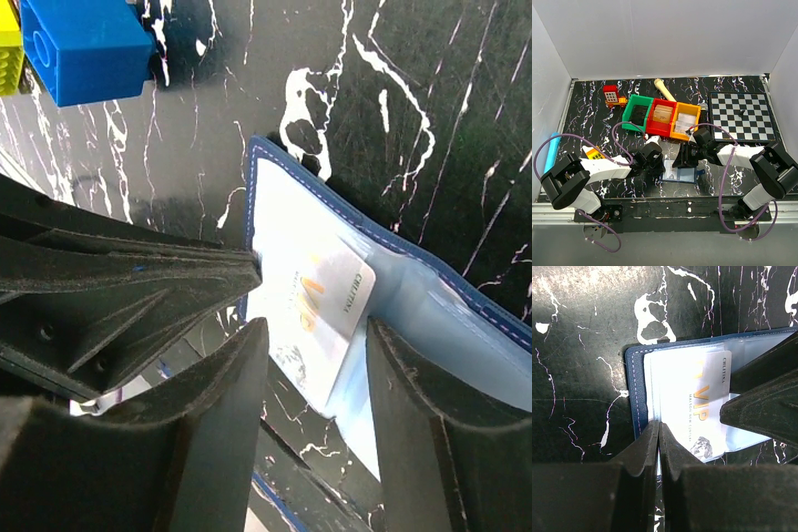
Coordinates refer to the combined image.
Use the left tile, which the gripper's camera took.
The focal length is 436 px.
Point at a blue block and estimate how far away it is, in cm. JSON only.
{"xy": [83, 46], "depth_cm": 16.6}
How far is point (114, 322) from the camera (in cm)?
16.4
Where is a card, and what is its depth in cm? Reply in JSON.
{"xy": [332, 301], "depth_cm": 15.2}
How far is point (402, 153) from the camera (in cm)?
12.2
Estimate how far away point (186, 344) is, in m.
0.319
